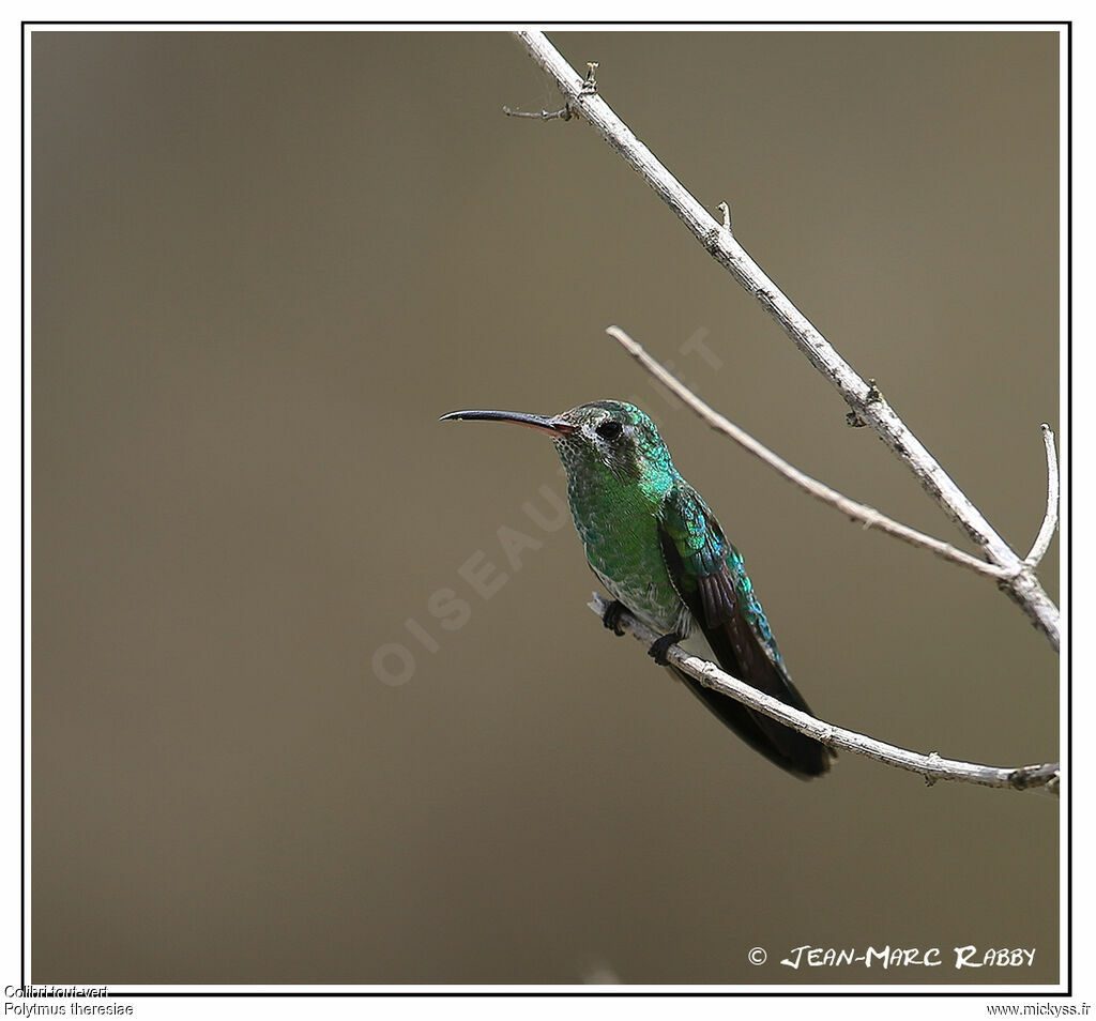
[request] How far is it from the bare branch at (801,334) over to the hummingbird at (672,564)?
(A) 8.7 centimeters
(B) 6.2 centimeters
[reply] (B) 6.2 centimeters
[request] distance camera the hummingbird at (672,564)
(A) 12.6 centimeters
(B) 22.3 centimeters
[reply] (B) 22.3 centimeters
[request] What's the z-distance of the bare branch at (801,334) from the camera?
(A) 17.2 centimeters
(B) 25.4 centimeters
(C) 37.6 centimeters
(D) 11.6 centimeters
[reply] (A) 17.2 centimeters
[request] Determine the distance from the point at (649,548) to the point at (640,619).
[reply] 1.8 centimeters
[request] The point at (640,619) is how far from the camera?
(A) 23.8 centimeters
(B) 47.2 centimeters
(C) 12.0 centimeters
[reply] (A) 23.8 centimeters
